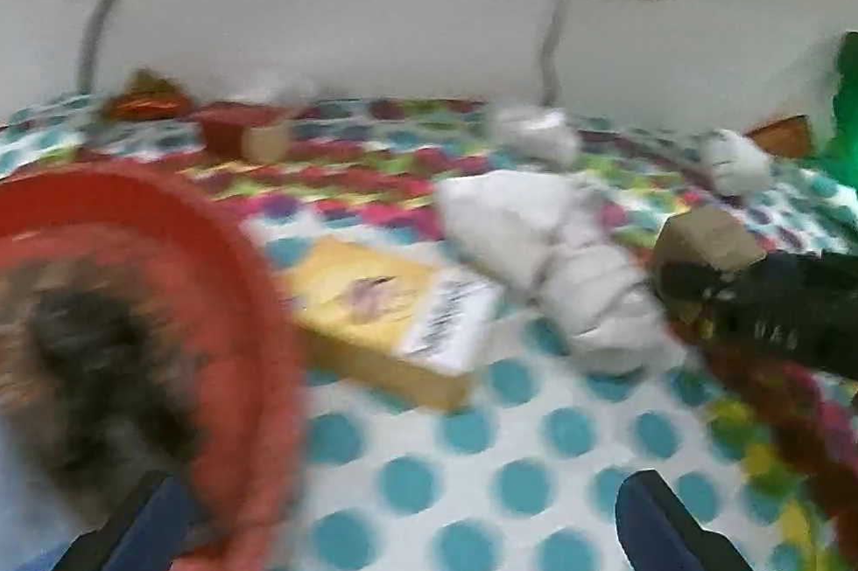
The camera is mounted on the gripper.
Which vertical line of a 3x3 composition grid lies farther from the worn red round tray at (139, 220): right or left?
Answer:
Right
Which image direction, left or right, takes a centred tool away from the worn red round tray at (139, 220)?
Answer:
Right
